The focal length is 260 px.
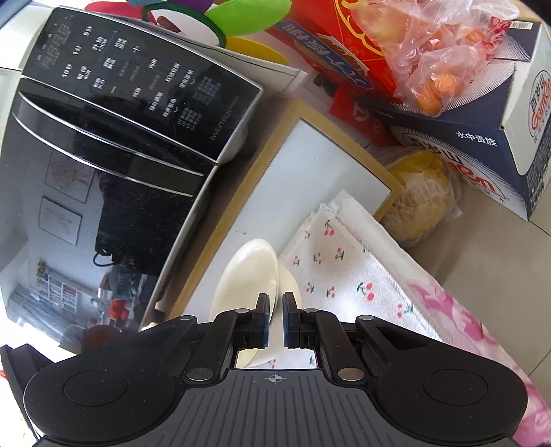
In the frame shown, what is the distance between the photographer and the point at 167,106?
17.7cm

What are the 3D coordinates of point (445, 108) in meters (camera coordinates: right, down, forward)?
(0.221, -0.169, 0.250)

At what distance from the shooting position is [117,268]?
245 mm

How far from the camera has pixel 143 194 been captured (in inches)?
8.52

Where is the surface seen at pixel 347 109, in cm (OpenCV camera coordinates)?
(15.2, -27.6, 48.9)

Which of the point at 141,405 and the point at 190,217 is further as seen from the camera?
the point at 190,217

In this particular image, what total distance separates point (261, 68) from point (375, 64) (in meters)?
0.201

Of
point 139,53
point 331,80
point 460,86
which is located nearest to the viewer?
point 139,53

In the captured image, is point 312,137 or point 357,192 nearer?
point 312,137

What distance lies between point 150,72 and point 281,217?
0.214m

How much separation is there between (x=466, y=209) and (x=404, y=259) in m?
0.371

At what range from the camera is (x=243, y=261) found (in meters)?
0.203

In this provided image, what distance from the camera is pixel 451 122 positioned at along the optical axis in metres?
0.247

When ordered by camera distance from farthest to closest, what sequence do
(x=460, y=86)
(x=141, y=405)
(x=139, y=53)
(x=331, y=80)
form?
(x=331, y=80)
(x=460, y=86)
(x=139, y=53)
(x=141, y=405)

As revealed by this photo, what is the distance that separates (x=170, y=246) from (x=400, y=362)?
0.237 meters

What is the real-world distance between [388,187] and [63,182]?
39.0 cm

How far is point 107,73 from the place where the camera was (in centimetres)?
14.6

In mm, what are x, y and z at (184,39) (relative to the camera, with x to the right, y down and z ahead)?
(-78, -168, 159)

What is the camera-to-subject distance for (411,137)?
417 mm

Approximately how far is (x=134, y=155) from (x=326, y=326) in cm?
19.3

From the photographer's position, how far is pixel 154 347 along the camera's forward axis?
6.7 cm

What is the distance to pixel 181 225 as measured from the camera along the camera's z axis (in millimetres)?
237

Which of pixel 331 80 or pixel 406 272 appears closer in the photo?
pixel 406 272
